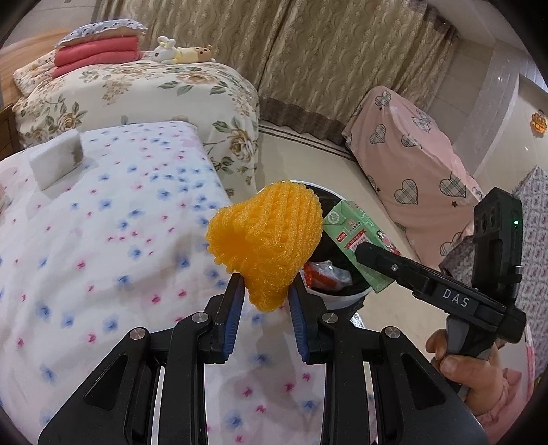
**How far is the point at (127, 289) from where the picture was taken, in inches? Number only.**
5.1

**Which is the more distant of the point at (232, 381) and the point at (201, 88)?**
point at (201, 88)

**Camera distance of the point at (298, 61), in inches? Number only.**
55.6

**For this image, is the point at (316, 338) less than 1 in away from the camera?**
Nope.

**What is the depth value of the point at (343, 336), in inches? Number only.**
2.5

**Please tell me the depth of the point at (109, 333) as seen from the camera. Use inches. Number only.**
4.0

